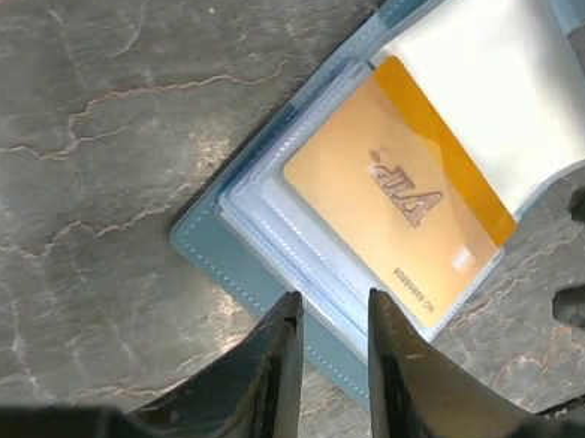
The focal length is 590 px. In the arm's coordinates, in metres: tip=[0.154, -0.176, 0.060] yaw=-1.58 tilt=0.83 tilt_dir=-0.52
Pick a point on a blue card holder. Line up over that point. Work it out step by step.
Blue card holder: at (246, 244)
Spot straight below the gripper: (261, 270)
Gap right in the picture ≈ -0.004 m
Gap up in the picture ≈ 0.009 m
Picture right, in the arm's axes = (cos(yaw), sin(yaw)) = (cos(-1.58), sin(-1.58)) = (-0.009, -1.000)
Picture up, in the arm's axes = (-sin(yaw), cos(yaw)) = (1.000, -0.009)
Move = gap right × picture right + gap up × picture up = -0.004 × (-0.009, -1.000) + 0.009 × (1.000, -0.009) = (0.009, 0.004) m
Target = tip + move = (0.154, -0.176) + (0.009, 0.004) = (0.163, -0.172) m
Length of the move = √(0.009² + 0.004²) = 0.010 m
Lined up before moving (within 0.02 m)? 0.010 < 0.02, so yes
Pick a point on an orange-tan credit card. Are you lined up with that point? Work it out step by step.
Orange-tan credit card: at (400, 210)
Spot straight below the gripper: (261, 270)
Gap right in the picture ≈ 0.047 m
Gap up in the picture ≈ 0.018 m
Picture right, in the arm's axes = (cos(yaw), sin(yaw)) = (cos(-1.58), sin(-1.58)) = (-0.009, -1.000)
Picture up, in the arm's axes = (-sin(yaw), cos(yaw)) = (1.000, -0.009)
Move = gap right × picture right + gap up × picture up = 0.047 × (-0.009, -1.000) + 0.018 × (1.000, -0.009) = (0.018, -0.047) m
Target = tip + move = (0.154, -0.176) + (0.018, -0.047) = (0.172, -0.223) m
Length of the move = √(0.018² + (-0.047)²) = 0.050 m
Lined up (within 0.02 m)? 0.050 ≥ 0.02, so no
